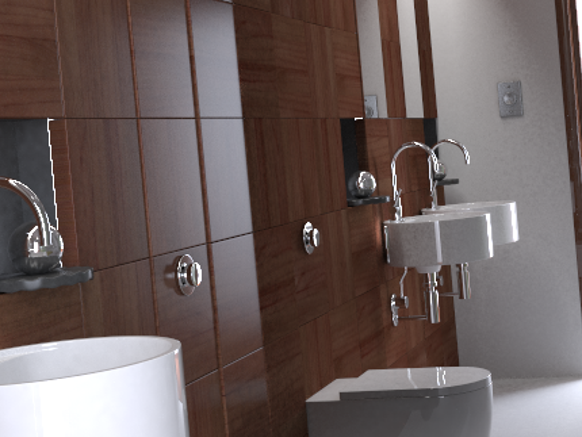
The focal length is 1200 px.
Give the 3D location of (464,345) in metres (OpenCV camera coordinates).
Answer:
(0.46, 0.34, 3.18)

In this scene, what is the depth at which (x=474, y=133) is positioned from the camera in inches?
123

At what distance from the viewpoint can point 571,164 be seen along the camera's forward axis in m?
3.05

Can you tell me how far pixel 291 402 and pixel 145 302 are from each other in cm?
76

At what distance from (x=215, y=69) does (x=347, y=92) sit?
1.17 feet

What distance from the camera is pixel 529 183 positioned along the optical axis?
10.1 ft

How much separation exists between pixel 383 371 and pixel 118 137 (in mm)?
1043

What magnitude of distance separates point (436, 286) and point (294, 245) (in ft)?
1.35

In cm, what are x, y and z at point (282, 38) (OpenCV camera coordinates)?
(-2, -49, 329)

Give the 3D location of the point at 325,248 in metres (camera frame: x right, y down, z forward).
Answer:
(0.10, 0.08, 3.29)

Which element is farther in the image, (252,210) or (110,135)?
(252,210)

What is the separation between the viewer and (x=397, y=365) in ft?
10.7

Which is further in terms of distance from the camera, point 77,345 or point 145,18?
point 145,18

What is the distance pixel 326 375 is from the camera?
10.9 feet

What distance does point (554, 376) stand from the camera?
10.2ft

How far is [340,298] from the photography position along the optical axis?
329cm

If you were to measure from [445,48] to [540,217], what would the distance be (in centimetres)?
51

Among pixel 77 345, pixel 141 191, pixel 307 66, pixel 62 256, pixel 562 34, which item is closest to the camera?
pixel 77 345

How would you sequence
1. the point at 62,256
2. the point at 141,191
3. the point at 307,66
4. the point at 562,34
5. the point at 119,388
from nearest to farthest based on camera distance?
the point at 119,388 → the point at 62,256 → the point at 141,191 → the point at 562,34 → the point at 307,66

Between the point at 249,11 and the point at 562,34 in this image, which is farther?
the point at 249,11

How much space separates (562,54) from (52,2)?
1.31 metres

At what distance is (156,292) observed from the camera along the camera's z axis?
2.79 m

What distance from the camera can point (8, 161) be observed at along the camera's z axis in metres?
2.49
